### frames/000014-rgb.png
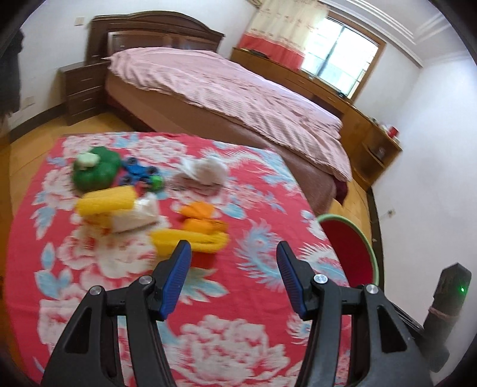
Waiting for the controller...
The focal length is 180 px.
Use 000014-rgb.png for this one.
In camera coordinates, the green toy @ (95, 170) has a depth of 21.4cm.
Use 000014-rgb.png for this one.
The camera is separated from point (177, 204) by 26.7cm.
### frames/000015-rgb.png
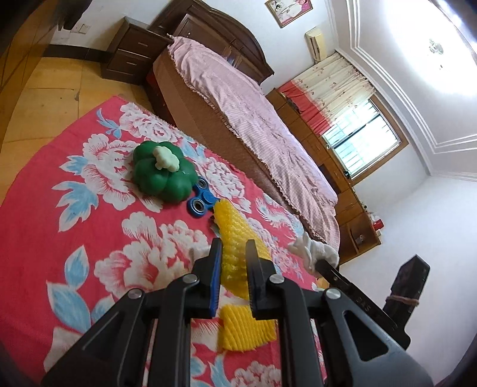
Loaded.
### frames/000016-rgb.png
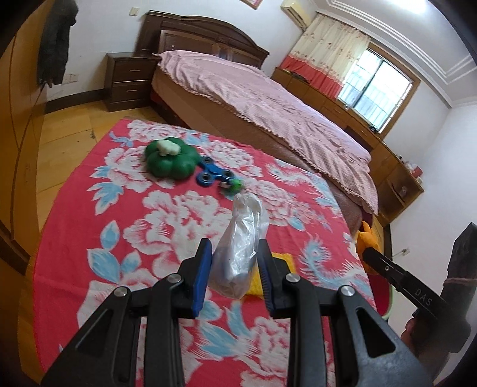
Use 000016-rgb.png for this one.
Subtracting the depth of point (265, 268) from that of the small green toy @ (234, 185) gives 20.3cm.
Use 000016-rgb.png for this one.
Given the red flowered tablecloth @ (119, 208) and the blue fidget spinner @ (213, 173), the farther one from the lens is the blue fidget spinner.
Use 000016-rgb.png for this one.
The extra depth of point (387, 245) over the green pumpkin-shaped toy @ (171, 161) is 127.0cm.
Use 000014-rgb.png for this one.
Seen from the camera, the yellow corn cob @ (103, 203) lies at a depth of 16.5cm.
